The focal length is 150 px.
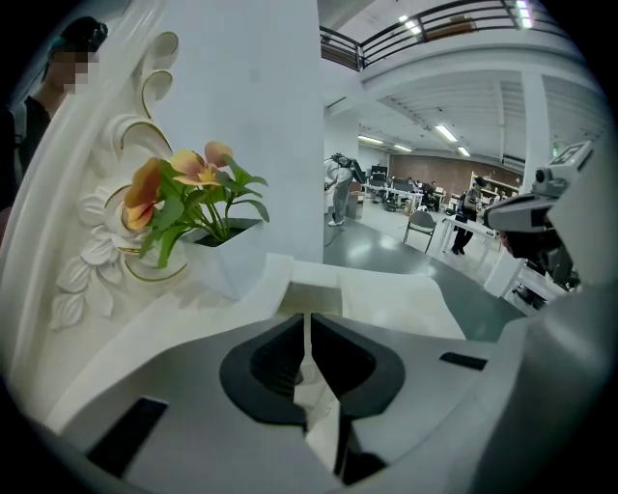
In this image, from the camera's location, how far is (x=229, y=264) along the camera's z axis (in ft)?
0.366

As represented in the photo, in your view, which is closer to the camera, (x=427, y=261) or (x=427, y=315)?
(x=427, y=315)

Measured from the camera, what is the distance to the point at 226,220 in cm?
13.0

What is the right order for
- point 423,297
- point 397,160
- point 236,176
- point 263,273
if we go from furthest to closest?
1. point 397,160
2. point 423,297
3. point 263,273
4. point 236,176

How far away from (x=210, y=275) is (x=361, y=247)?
2.311 meters

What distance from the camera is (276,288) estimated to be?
0.158m

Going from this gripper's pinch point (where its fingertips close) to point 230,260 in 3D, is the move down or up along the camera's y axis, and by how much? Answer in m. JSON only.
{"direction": "up", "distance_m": 0.040}

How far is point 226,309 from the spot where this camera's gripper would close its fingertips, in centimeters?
9.1

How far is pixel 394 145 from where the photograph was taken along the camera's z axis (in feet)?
13.229

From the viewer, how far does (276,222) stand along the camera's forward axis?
48.9cm

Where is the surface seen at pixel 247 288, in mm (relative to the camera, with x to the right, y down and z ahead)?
(-64, 47, 145)

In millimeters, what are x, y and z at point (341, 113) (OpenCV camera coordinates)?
(860, -3401, 2956)

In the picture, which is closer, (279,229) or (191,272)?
(191,272)

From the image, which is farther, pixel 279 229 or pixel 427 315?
pixel 279 229

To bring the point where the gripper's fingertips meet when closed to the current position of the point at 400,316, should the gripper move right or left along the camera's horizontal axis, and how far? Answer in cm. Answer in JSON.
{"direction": "right", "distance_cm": 14.4}

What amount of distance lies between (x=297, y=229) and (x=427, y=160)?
610.2 centimetres

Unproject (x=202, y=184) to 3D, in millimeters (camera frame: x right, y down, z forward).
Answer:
(-68, -39, 78)

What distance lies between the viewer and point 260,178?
0.458ft

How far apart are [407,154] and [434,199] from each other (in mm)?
1852

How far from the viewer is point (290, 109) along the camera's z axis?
1.184 ft

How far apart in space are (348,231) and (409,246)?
116.5cm

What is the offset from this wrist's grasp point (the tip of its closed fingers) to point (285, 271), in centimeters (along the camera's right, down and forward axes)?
(-3.7, -1.9, 7.6)

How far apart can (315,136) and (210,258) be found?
1.733 ft

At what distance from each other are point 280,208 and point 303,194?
0.103m

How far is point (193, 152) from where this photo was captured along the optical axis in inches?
3.56

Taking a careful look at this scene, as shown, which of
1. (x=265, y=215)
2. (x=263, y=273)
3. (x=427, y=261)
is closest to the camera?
(x=265, y=215)

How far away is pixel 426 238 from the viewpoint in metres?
2.520
